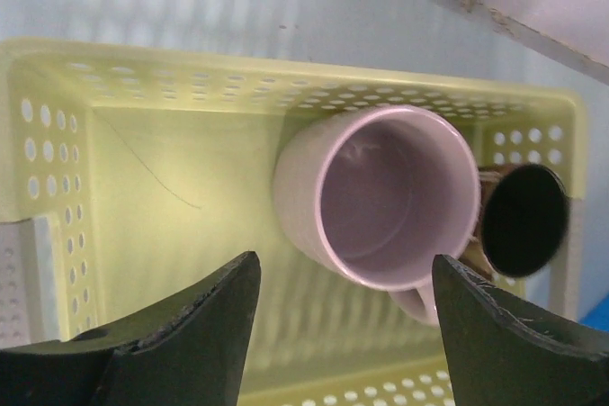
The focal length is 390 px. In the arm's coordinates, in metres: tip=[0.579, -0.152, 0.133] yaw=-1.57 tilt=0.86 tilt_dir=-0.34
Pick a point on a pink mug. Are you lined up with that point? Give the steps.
Pink mug: at (388, 193)
Where the gripper would land if lowered straight down: (315, 250)
Offset right in the image ≈ 0.074 m
Offset up in the image ≈ 0.025 m
Image right, in the arm's axes = (cos(yaw), sin(yaw)) = (cos(-1.57), sin(-1.57)) = (0.001, -1.000)
Image up, in the arm's axes = (-sin(yaw), cos(yaw)) = (1.000, 0.001)
Move = offset right × image right + offset up × image up = 0.074 × (0.001, -1.000) + 0.025 × (1.000, 0.001) = (0.025, -0.074) m
New position = tip + move = (0.579, -0.152) + (0.025, -0.074) = (0.604, -0.226) m
Length of the move = √(0.025² + (-0.074)²) = 0.078 m
Lined up (within 0.02 m)? 0.078 ≥ 0.02, so no
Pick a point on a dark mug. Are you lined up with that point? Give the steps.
Dark mug: at (524, 221)
Where the gripper would land if lowered straight down: (315, 250)
Offset right in the image ≈ 0.135 m
Offset up in the image ≈ 0.009 m
Image right, in the arm's axes = (cos(yaw), sin(yaw)) = (cos(-1.57), sin(-1.57)) = (0.001, -1.000)
Image up, in the arm's axes = (-sin(yaw), cos(yaw)) = (1.000, 0.001)
Move = offset right × image right + offset up × image up = 0.135 × (0.001, -1.000) + 0.009 × (1.000, 0.001) = (0.009, -0.135) m
New position = tip + move = (0.579, -0.152) + (0.009, -0.135) = (0.588, -0.287) m
Length of the move = √(0.009² + (-0.135)²) = 0.135 m
Lined up (within 0.02 m)? 0.135 ≥ 0.02, so no
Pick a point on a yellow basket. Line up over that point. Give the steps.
Yellow basket: at (181, 180)
Where the gripper would land if lowered straight down: (315, 250)
Offset right in the image ≈ -0.061 m
Offset up in the image ≈ 0.034 m
Image right, in the arm's axes = (cos(yaw), sin(yaw)) = (cos(-1.57), sin(-1.57)) = (0.001, -1.000)
Image up, in the arm's axes = (-sin(yaw), cos(yaw)) = (1.000, 0.001)
Move = offset right × image right + offset up × image up = -0.061 × (0.001, -1.000) + 0.034 × (1.000, 0.001) = (0.034, 0.061) m
New position = tip + move = (0.579, -0.152) + (0.034, 0.061) = (0.613, -0.091) m
Length of the move = √(0.034² + 0.061²) = 0.070 m
Already lined up (within 0.02 m)? 0.070 ≥ 0.02, so no
